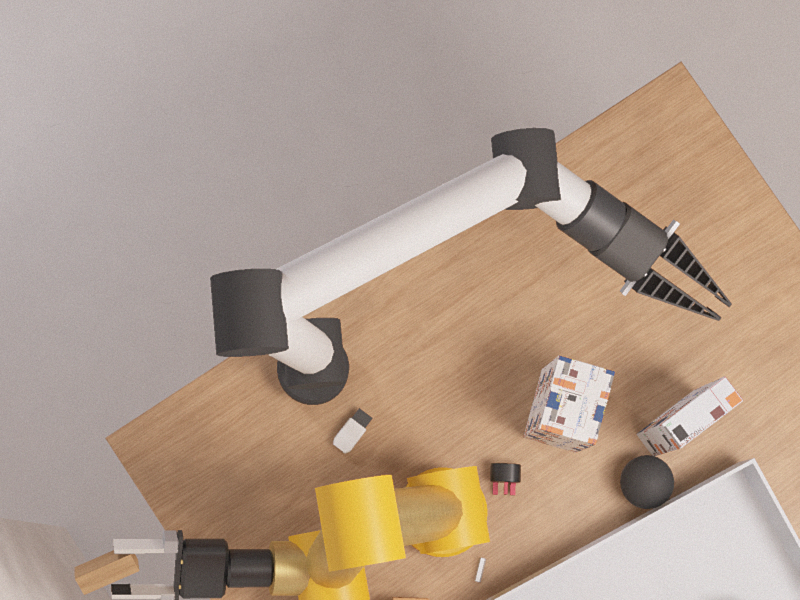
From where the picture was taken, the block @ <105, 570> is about 7.0 feet away.
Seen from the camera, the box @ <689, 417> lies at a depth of 7.1 feet.
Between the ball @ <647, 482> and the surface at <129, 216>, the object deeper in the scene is the surface at <129, 216>.
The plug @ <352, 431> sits 7.5 feet from the camera.
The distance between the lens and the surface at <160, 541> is 7.1 feet.
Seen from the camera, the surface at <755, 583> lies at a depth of 7.6 feet.
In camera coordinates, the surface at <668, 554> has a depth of 7.5 feet.
